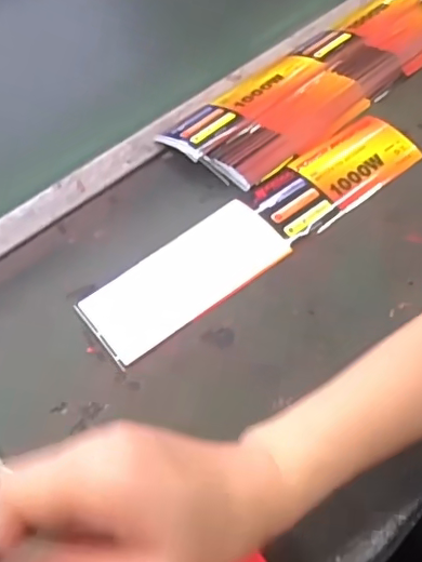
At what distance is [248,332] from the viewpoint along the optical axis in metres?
0.486

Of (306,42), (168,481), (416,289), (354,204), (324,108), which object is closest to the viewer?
(168,481)

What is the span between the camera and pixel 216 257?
1.729 feet

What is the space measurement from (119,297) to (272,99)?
242mm

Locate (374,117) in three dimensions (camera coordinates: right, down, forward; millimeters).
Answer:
(166, -166, 588)

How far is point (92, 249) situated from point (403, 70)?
0.373 m

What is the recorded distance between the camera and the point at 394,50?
62.7 centimetres

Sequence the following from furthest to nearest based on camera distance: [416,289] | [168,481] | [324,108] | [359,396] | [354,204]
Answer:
[324,108] → [354,204] → [416,289] → [359,396] → [168,481]

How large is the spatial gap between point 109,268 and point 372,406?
0.972 ft

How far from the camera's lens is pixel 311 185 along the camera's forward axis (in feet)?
1.794

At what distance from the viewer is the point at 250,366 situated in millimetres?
472

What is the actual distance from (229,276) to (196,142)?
0.142 m

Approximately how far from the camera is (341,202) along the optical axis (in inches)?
21.14

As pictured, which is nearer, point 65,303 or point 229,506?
point 229,506

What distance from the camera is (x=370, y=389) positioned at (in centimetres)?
32.4

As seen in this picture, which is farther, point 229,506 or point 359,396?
point 359,396

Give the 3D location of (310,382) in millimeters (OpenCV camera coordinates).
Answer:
(77, 77, 458)

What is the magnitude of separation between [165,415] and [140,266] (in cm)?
13.6

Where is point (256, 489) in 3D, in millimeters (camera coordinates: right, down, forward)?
(23, 98, 289)

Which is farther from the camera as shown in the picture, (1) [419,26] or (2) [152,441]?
(1) [419,26]

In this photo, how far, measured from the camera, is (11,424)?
0.483 meters

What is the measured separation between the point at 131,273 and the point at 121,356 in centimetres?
7.6

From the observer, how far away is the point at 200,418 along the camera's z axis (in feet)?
1.506
